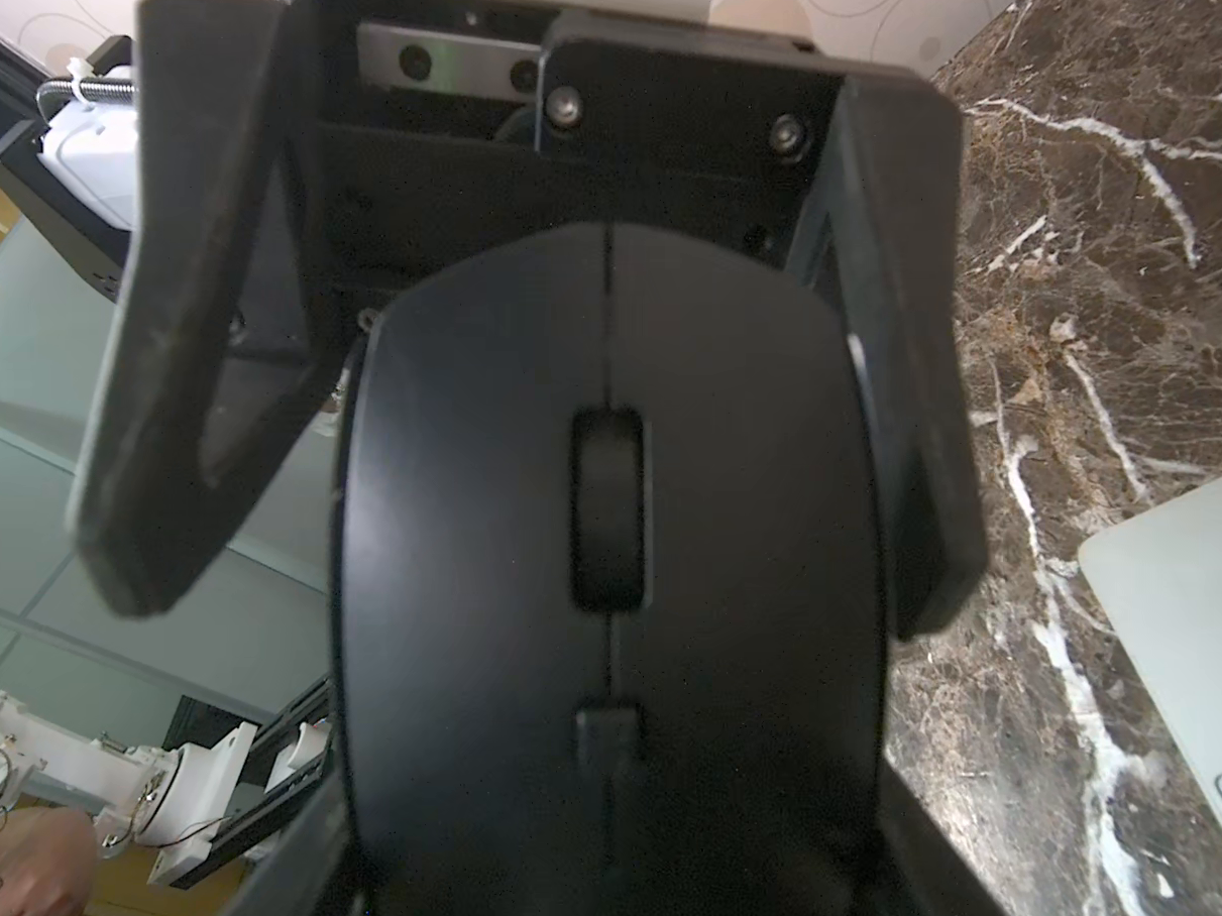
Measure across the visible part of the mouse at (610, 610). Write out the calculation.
Physical size ≈ 5.7 cm
Opposite edges: (333, 610), (885, 610)
Size in the image = 885 − 333 = 552 px
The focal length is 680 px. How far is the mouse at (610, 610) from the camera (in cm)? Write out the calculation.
Depth = focal length × physical size ÷ size in the image = 680 × 5.7 ÷ 552 = 7.0 cm
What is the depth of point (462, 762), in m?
0.07
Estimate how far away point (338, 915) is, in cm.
7.0
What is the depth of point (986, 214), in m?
0.42
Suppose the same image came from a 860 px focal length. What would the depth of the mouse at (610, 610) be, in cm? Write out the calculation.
Depth = focal length × physical size ÷ size in the image = 860 × 5.7 ÷ 552 = 8.9 cm
